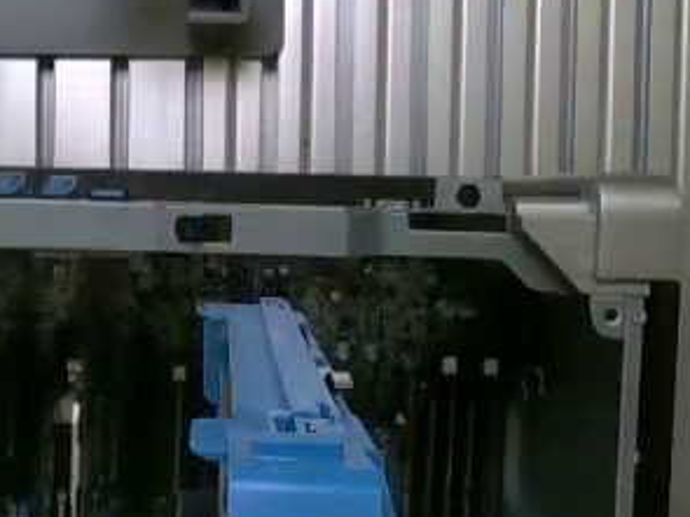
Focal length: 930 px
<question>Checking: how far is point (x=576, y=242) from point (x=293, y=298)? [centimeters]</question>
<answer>Looks like 17.6 centimeters.</answer>
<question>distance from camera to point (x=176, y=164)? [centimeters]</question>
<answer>About 48.2 centimeters.</answer>
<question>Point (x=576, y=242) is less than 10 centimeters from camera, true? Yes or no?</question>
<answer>no</answer>
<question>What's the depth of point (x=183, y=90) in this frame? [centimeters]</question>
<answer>About 48.1 centimeters.</answer>
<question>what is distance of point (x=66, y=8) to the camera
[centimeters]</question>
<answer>46.2 centimeters from the camera.</answer>
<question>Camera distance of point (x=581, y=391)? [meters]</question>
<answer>Somewhere near 0.406 meters.</answer>
